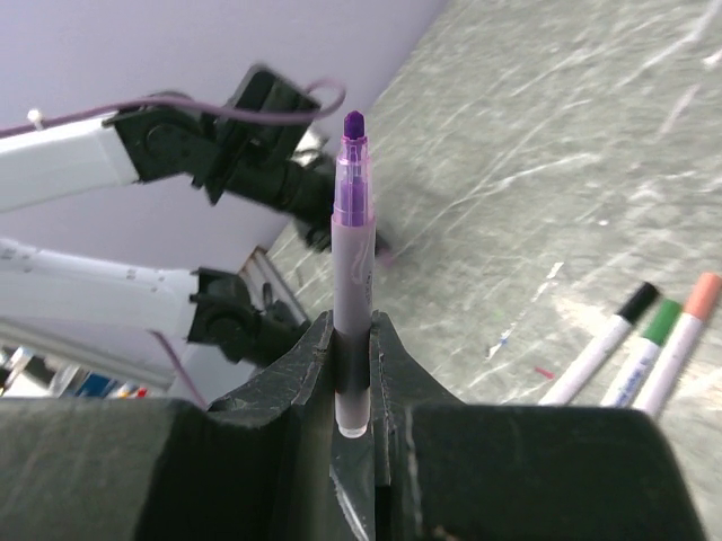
> Along the viewing direction, how far away is the surface at (648, 47)?
405mm.
> Along the viewing direction, how far away is the surface at (569, 82)?
456mm.
> Along the viewing direction, how far away is the surface at (275, 326)?
541mm.
> Along the viewing direction, how far away is the surface at (458, 151)?
533mm.
> Along the viewing direction, how far away is the surface at (291, 451)?
65mm.
